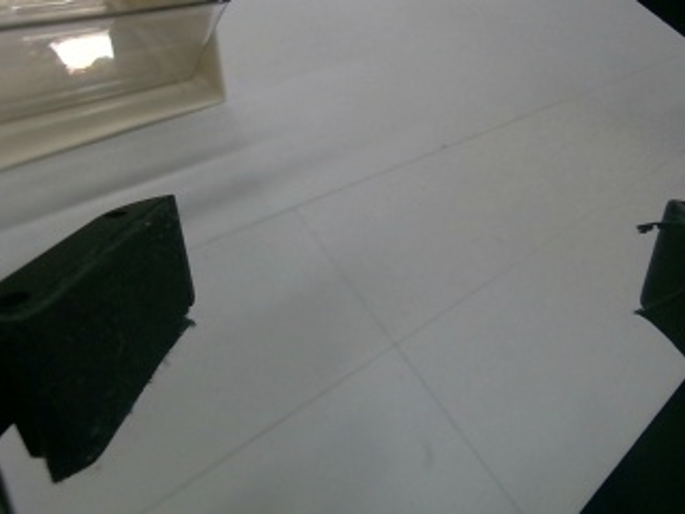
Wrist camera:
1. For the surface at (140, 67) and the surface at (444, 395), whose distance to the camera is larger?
The surface at (140, 67)
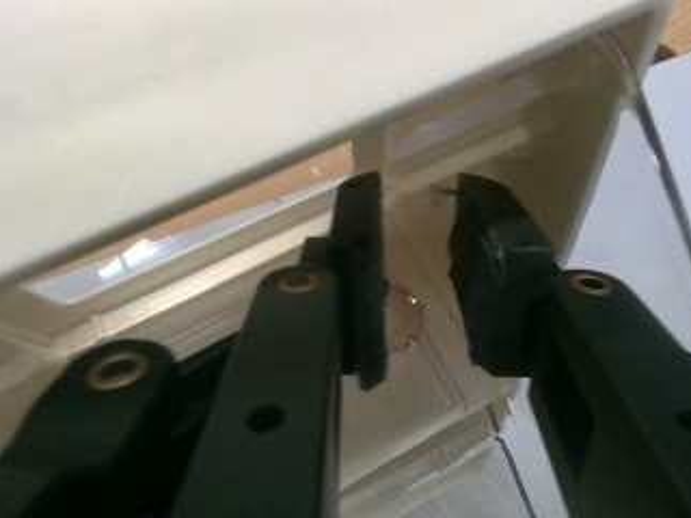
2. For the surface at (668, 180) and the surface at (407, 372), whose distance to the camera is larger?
The surface at (668, 180)
